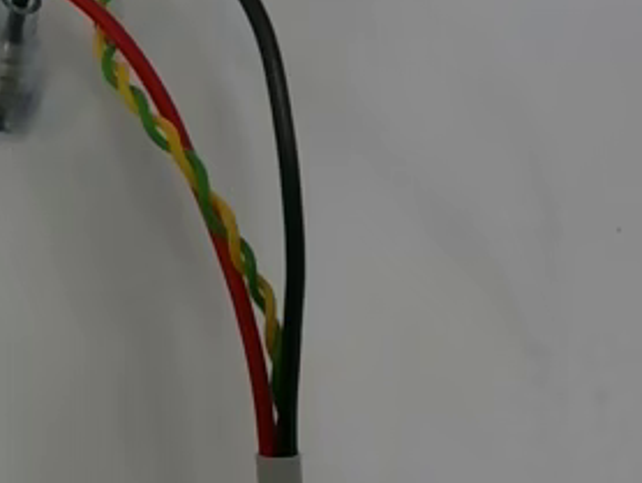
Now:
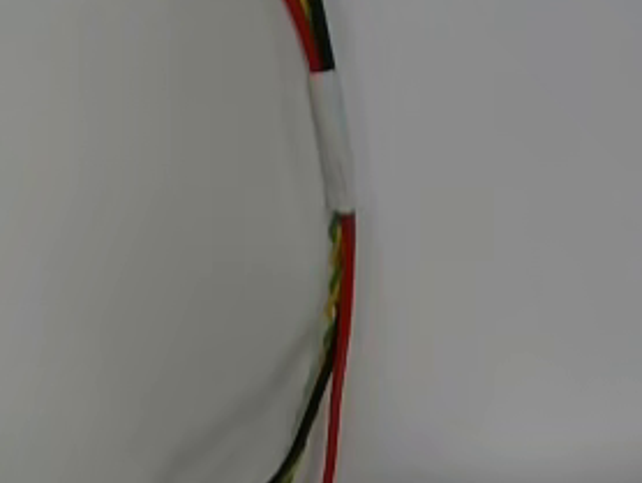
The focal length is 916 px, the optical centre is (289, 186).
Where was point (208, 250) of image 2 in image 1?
[230, 481]
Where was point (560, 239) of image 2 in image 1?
[595, 479]
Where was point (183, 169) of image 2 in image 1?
[211, 400]
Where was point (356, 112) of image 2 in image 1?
[397, 350]
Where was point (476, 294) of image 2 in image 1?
out of view
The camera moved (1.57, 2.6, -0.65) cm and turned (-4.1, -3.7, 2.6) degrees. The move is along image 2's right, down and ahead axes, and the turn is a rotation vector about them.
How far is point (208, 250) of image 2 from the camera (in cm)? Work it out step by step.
Same point in image 1: (230, 481)
Lens distortion: small
With the camera's turn undone = (230, 481) rotated by (4.1, 3.7, -2.6) degrees = (302, 411)
Disparity in y = 411 - 250 = 161 px
Pixels from centre = 411 - 186 = 225 px
Depth = (focal length × move down - pixels from centre × move ahead) / disparity = (916 × 2.6 - 225 × (-0.65)) / 161 = (2381.6 - (-146.25)) / 161 = 2527.85 / 161 = 15.7 cm
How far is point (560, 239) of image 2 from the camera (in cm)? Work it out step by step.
Same point in image 1: (595, 479)
Lens distortion: small
With the camera's turn undone = (595, 479) rotated by (4.1, 3.7, -2.6) degrees = (667, 399)
Disparity in y = 399 - 239 = 160 px
Pixels from centre = 399 - 186 = 213 px
Depth = (focal length × move down - pixels from centre × move ahead) / disparity = (916 × 2.6 - 213 × (-0.65)) / 160 = (2381.6 - (-138.45)) / 160 = 2520.05 / 160 = 15.8 cm
